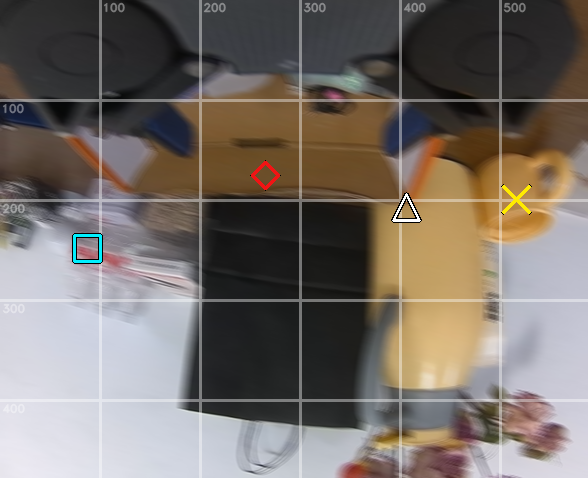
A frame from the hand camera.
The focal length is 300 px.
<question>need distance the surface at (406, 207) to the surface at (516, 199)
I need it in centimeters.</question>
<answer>13.1 cm</answer>
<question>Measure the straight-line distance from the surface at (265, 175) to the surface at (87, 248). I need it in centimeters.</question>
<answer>42.1 cm</answer>
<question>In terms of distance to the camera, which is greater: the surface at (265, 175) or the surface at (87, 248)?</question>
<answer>the surface at (87, 248)</answer>
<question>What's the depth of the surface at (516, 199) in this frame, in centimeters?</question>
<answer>25.6 cm</answer>
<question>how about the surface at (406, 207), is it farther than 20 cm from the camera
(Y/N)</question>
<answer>Y</answer>
